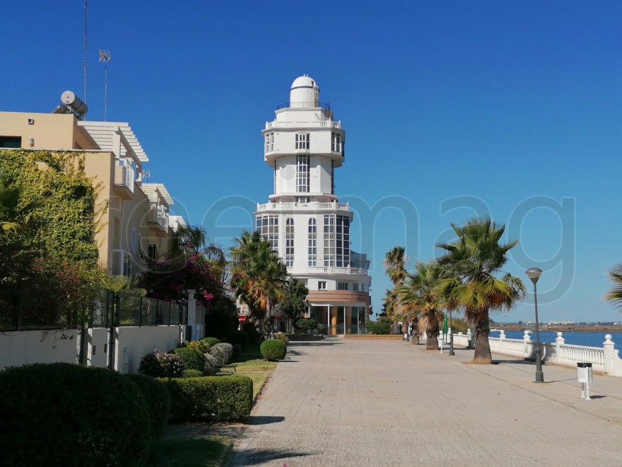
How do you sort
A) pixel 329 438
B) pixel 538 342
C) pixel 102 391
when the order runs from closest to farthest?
pixel 102 391
pixel 329 438
pixel 538 342

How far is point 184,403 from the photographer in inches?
487

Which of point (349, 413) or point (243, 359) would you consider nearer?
point (349, 413)

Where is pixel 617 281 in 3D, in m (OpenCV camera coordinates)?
(7.82, 1.22, 17.70)

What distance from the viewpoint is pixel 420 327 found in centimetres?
4894

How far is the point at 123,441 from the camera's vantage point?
6.49m

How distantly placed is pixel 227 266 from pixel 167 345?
28.6 m

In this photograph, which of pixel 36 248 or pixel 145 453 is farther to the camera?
pixel 36 248

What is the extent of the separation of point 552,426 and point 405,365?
62.7ft

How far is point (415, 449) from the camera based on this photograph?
34.9ft

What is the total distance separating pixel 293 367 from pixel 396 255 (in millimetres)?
49518

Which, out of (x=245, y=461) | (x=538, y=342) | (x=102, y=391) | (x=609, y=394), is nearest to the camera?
(x=102, y=391)

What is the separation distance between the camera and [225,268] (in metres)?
49.6

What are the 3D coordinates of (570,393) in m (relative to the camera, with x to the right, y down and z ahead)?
(7.22, 4.45, 19.30)

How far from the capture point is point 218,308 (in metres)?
44.4

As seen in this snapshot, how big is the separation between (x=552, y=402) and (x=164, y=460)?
1165 cm

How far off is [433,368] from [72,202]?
1656 centimetres

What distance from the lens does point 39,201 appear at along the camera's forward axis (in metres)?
12.1

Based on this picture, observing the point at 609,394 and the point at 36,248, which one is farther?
the point at 609,394

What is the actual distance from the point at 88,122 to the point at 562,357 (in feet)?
80.9

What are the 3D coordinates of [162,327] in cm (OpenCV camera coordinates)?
(-490, 311, 2294)

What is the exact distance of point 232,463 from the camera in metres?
9.41

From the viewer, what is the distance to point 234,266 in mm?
53500
